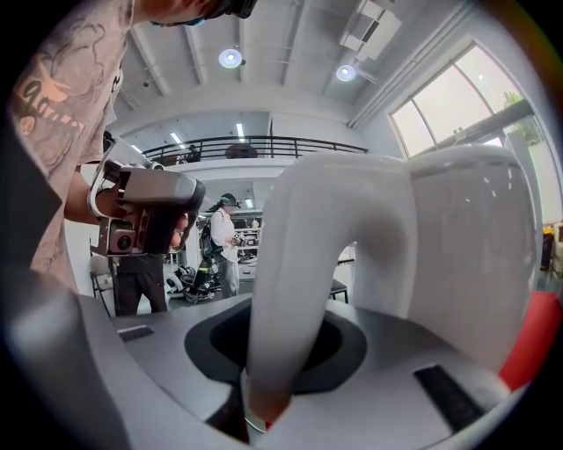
### What depth does the camera see point [302, 116] at (m)?
Approx. 3.10 metres

### what's the gap in depth from point [215, 156] to point [219, 135]
Report lengths in m.
Approx. 1.29 metres

### Depth reading at point [193, 142] (m)?
Approx. 2.53 metres

### Point [302, 116] to point [215, 156], how far (m)?
Approx. 2.58 metres

### From where this photo was taken, how far away is point [303, 146] (m)?
Approx. 2.97 metres

